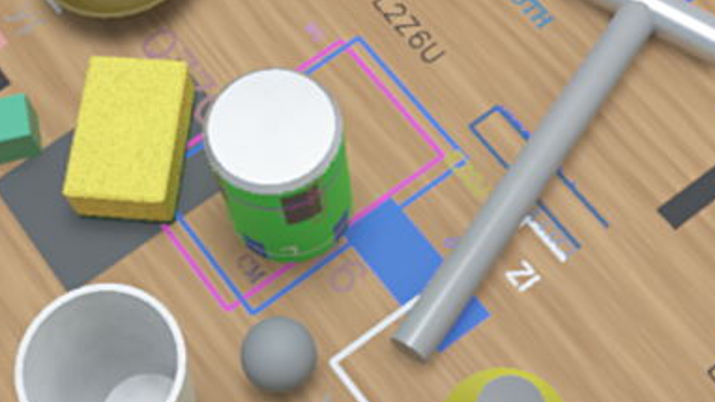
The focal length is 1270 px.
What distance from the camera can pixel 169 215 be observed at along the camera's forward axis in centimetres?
74.9

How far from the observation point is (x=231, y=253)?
0.75 m

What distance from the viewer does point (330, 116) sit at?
0.66 metres

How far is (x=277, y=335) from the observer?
0.69 metres

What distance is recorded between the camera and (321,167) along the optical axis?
0.65 m

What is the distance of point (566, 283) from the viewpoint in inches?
28.92

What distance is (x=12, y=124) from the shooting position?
76.1cm

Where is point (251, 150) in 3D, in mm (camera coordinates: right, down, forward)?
(-55, -26, 656)

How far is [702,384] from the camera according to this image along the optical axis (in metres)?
0.71

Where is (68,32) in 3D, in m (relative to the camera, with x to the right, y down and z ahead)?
(-0.188, -0.109, 0.819)

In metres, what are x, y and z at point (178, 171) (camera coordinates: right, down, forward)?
(-0.108, -0.018, 0.761)

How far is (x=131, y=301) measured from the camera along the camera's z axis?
2.080 feet
